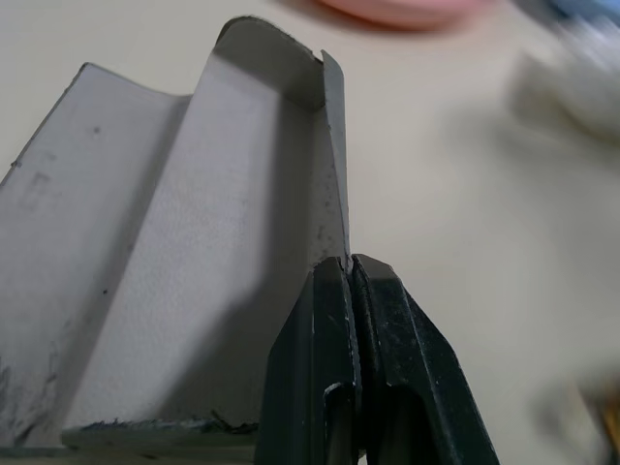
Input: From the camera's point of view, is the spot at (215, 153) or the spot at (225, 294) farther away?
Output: the spot at (215, 153)
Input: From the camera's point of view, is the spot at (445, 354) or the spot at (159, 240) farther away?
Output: the spot at (159, 240)
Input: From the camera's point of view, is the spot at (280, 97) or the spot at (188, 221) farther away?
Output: the spot at (280, 97)
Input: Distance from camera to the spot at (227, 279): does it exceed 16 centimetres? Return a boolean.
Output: false
